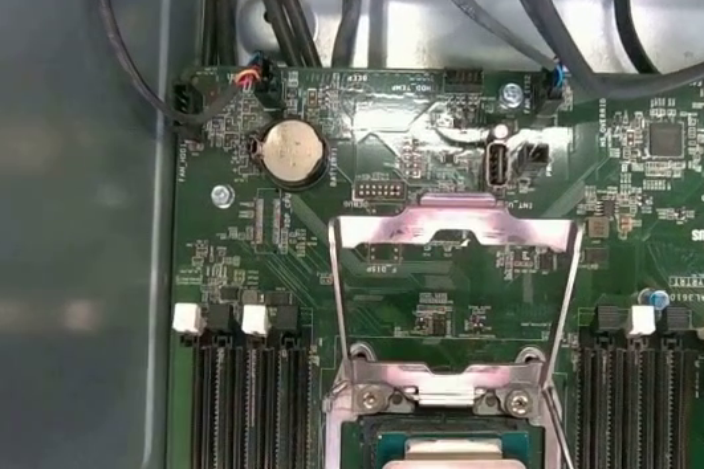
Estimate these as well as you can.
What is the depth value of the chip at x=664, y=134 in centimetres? 17.3 centimetres
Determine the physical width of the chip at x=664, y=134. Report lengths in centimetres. 1.1 centimetres
